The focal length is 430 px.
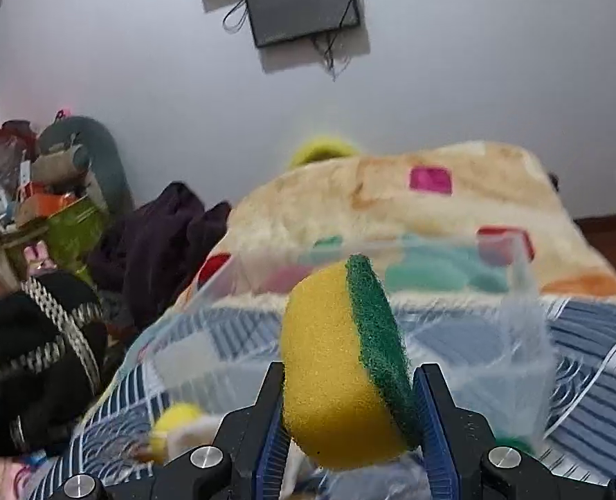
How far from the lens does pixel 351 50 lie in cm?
146.6

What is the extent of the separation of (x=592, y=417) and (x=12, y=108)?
99.09 inches

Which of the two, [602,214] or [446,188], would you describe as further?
[602,214]

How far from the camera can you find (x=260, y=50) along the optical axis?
59.93 inches

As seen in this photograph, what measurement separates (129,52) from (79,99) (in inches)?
13.85

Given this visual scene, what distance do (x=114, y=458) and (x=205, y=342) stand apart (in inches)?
6.02

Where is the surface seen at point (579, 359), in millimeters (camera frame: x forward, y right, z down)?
(257, 195, 77)

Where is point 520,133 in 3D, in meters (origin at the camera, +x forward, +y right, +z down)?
(1.474, 0.813, -0.465)

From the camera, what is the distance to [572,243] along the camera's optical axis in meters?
0.562

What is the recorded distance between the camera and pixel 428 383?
10.3 cm

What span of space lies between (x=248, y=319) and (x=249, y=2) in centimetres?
137.2

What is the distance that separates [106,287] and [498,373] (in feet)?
3.319

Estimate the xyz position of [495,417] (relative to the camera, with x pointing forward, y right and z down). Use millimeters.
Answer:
(202, 100, 90)

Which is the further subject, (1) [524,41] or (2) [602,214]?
(2) [602,214]

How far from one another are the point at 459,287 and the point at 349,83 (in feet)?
4.338

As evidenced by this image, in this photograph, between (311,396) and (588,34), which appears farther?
(588,34)

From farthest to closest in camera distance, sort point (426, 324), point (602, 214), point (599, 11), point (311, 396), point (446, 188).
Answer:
1. point (602, 214)
2. point (599, 11)
3. point (446, 188)
4. point (426, 324)
5. point (311, 396)

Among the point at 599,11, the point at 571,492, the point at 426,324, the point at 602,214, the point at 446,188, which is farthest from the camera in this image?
the point at 602,214

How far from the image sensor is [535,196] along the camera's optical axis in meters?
0.744

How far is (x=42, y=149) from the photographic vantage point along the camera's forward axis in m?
1.738

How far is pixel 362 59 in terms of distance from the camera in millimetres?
1475

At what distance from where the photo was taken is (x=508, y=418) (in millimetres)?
199

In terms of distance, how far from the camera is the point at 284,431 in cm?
9.9
